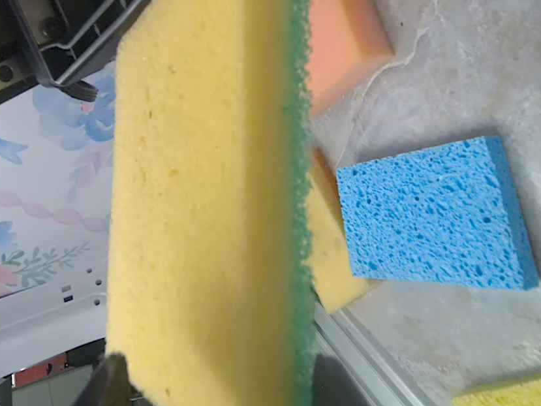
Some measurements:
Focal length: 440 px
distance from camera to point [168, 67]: 0.11 m
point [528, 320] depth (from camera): 0.27 m
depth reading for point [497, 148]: 0.25 m
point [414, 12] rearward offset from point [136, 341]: 0.15 m
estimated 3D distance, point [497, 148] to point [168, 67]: 0.20 m
